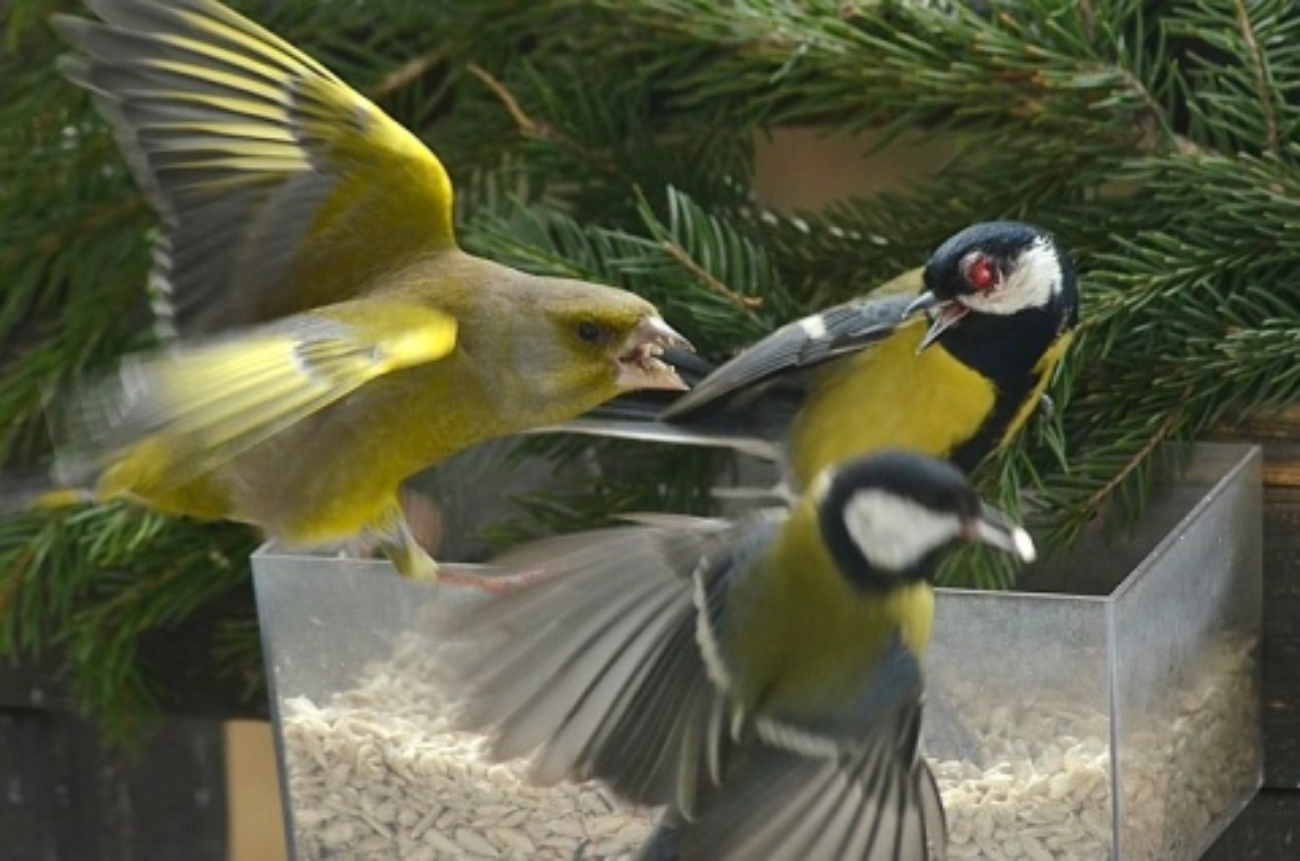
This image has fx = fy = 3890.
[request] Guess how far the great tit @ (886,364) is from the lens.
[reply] 30.9 inches
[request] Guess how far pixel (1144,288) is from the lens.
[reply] 32.6 inches
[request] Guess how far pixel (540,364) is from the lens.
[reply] 27.7 inches
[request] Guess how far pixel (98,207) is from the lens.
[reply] 37.6 inches
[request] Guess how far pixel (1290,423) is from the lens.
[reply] 34.6 inches
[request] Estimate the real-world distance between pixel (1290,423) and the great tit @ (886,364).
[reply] 5.3 inches
